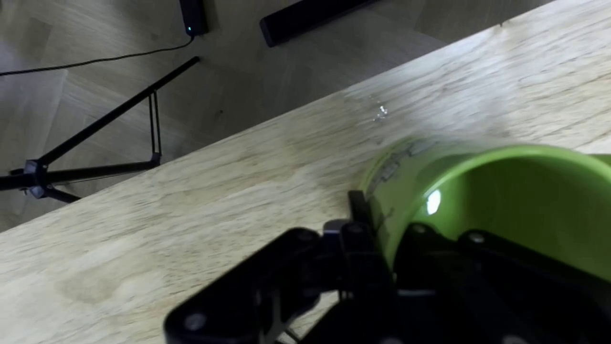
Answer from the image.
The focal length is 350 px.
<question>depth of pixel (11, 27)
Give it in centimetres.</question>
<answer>About 98.1 centimetres.</answer>
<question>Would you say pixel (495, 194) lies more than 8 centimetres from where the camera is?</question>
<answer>Yes.</answer>
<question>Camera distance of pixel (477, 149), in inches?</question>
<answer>About 4.8 inches.</answer>
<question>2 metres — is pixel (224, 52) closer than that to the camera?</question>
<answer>Yes.</answer>
